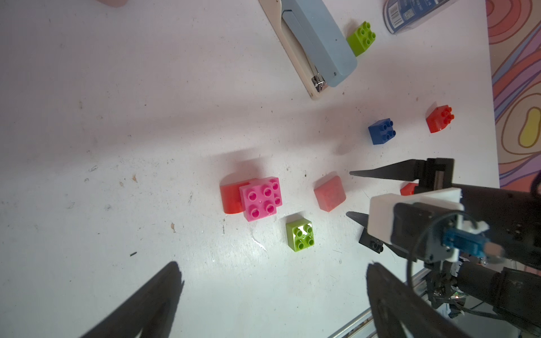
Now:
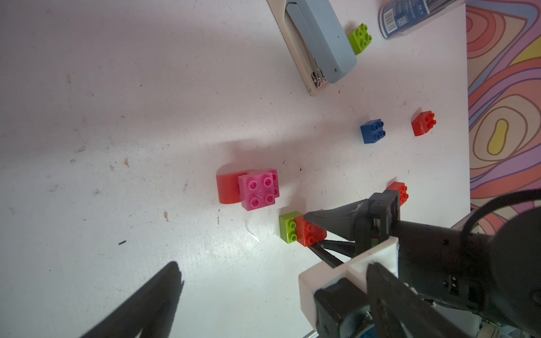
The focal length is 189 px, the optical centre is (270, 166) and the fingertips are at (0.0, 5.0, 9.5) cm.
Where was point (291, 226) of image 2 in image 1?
[297, 234]
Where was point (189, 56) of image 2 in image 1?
[189, 72]
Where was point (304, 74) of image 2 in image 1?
[305, 79]
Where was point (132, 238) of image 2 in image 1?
[142, 250]
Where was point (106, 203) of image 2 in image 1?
[117, 217]
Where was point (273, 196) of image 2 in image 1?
[274, 205]
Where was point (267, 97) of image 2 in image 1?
[268, 105]
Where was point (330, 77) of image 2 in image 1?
[330, 81]
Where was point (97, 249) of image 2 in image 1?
[111, 260]
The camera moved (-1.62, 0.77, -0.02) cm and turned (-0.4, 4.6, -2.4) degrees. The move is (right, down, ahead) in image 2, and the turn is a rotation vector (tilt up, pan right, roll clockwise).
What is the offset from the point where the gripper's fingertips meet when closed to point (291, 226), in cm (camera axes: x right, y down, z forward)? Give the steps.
Match in image 1: (297, 234)
Lens distortion: small
Without the rotation = (297, 234) rotated by (0.4, -4.6, 2.4) degrees = (279, 233)
Disparity in x = 279 − 291 = -12 px
Pixels from centre = 279 − 270 = 9 px
Depth = (focal length × move right − pixels from centre × move ahead) / disparity = (189 × (-1.62) − 9 × (-0.02)) / (-12) = (-306.18 − (-0.18)) / (-12) = -306 / (-12) = 25.5 cm
Right of the camera ≈ 2.8 cm
Down from the camera ≈ 7.6 cm
Offset = (right, down, depth) − fingertips = (2.8, 7.6, 25.5) − (0.0, 5.0, 9.5) = (2.8, 2.6, 16.0) cm
Is that point where the fingertips would close? no
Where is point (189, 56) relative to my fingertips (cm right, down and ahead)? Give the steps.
Match in image 1: (189, 72)
Lens distortion: small
Without the rotation = (189, 72) rotated by (0.4, -4.6, 2.4) degrees = (174, 63)
Disparity in x = 174 − 189 = -15 px
Pixels from centre = 174 − 270 = -96 px
Depth = (focal length × move right − pixels from centre × move ahead) / disparity = (189 × (-1.62) − (-96) × (-0.02)) / (-15) = (-306.18 − 1.92) / (-15) = -308.1 / (-15) = 20.5 cm
Right of the camera ≈ -8.8 cm
Down from the camera ≈ -11.2 cm
Offset = (right, down, depth) − fingertips = (-8.8, -11.2, 20.5) − (0.0, 5.0, 9.5) = (-8.8, -16.2, 11.0) cm
Is that point where the fingertips would close? no
